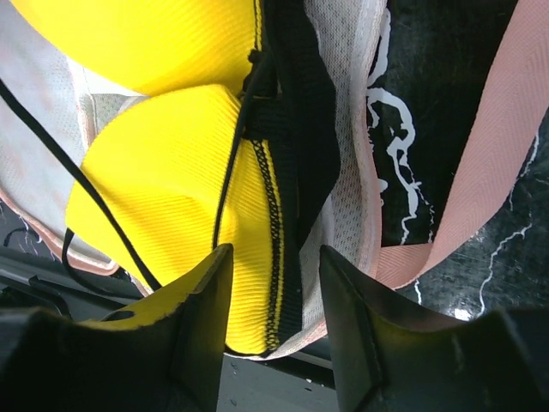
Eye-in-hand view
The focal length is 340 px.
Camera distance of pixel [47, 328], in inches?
about 1.4 inches
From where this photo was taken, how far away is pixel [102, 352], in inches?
about 1.8 inches
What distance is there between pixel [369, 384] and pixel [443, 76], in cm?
about 10.8 centimeters
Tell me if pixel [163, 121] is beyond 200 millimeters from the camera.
nope
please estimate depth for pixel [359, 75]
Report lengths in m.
about 0.132 meters
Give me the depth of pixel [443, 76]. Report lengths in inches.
about 4.8 inches
